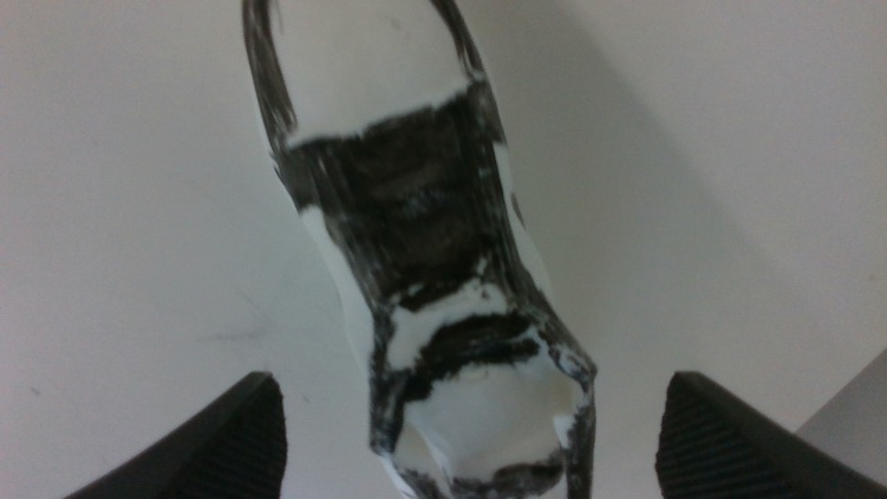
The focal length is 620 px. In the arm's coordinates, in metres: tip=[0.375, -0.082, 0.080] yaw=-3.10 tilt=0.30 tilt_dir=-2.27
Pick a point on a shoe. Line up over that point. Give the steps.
Shoe: pixel (442, 277)
Spot straight below the gripper: (473, 421)
Gap right in the picture: about -0.007 m
Gap up in the picture: about 0.028 m
Picture right, in the arm's axes = (cos(yaw), sin(yaw)) = (cos(-3.10), sin(-3.10)) = (-0.999, -0.042)
Picture up, in the arm's axes = (-sin(yaw), cos(yaw)) = (0.042, -0.999)
Move = gap right * picture right + gap up * picture up = -0.007 * (-0.999, -0.042) + 0.028 * (0.042, -0.999) = (0.008, -0.028) m
Goal = tip + move = (0.375, -0.082) + (0.008, -0.028) = (0.383, -0.110) m
Length of the move = sqrt(0.008^2 + (-0.028)^2) = 0.029 m
Lined up to begin with (within 0.02 m)? 0.029 >= 0.02, so no
